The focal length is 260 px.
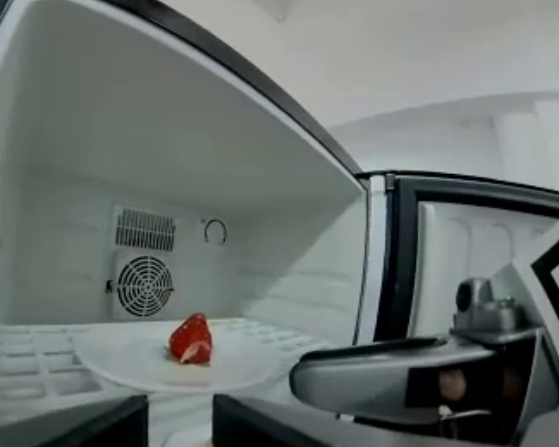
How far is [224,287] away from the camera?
413 mm

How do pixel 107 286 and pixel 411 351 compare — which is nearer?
pixel 411 351

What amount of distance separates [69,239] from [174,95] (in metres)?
0.198

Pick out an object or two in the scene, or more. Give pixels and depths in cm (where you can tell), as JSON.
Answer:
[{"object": "fan grille", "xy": [141, 286], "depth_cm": 27.9}, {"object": "plate", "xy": [131, 358]}]

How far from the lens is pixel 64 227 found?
0.216m

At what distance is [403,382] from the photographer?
11.6cm

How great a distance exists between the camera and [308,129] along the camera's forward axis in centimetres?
22.5

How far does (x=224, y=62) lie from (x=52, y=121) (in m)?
0.134

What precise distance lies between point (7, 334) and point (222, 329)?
0.815 ft

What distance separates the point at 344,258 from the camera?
34.2 centimetres

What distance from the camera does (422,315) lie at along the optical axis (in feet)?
0.945

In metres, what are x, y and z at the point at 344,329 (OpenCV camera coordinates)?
(0.087, 0.127, 0.320)

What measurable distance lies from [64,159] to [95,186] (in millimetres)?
55

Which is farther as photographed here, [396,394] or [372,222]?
[372,222]

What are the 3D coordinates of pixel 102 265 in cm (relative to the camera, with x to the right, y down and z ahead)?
(-20.1, 4.4, 24.8)

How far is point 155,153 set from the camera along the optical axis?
225 mm

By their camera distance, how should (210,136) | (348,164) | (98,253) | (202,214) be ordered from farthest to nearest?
(202,214) > (348,164) > (98,253) > (210,136)

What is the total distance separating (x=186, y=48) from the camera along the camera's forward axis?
0.415ft
